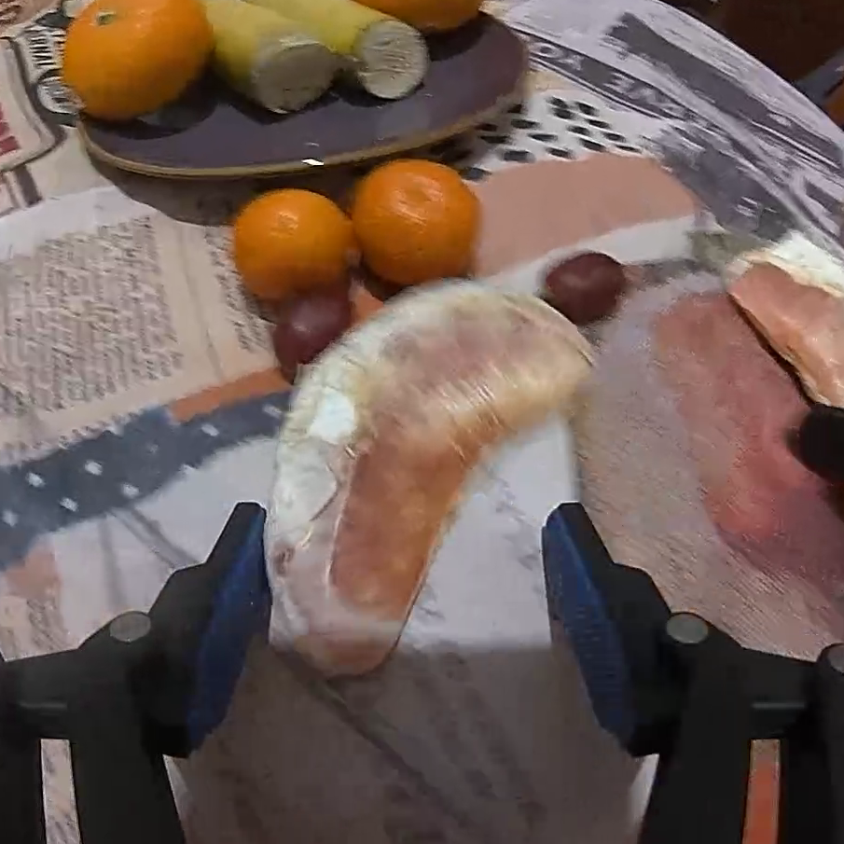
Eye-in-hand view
Query: Quick one: tapping the round orange fruit at (141, 41) to move it nearer the dark round fruit at (587, 284). left or right side, as seen in the image? Answer in JSON.
Result: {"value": "left"}
Query: If the image were wrongly displayed as its mirror image, which way would one look from the dark round fruit at (587, 284) to find the round orange fruit at (141, 41), right or left? Answer in JSON.
Result: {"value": "right"}
